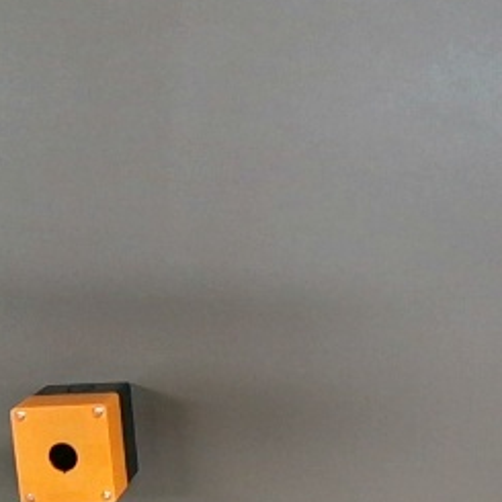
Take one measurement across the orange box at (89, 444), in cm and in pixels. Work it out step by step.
Actual span: about 8.4 cm
Endpoints: (15, 451), (131, 441)
Apparent span = sqrt((131 - 15)^2 + (451 - 441)^2) = 116 px
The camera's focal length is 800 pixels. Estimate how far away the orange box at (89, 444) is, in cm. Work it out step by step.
Distance = focal length * actual span / apparent span = 800 * 8.4 / 116 = 57.9 cm
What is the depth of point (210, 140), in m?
0.610
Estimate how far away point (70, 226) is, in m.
0.623
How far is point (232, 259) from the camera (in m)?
0.622
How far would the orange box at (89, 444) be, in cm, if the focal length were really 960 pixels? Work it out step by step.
Distance = focal length * actual span / apparent span = 960 * 8.4 / 116 = 69.5 cm
